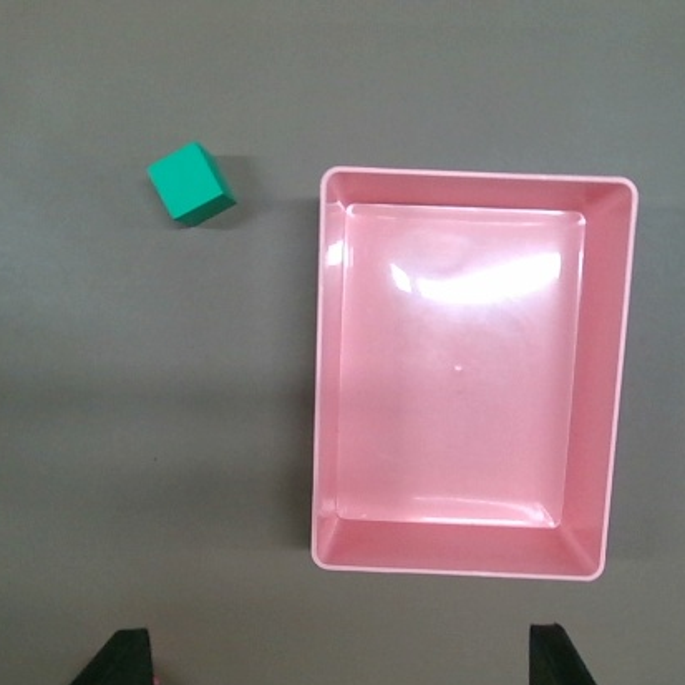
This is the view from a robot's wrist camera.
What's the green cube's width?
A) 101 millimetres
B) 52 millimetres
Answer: B
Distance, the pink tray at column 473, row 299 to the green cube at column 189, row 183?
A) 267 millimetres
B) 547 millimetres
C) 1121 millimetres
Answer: A
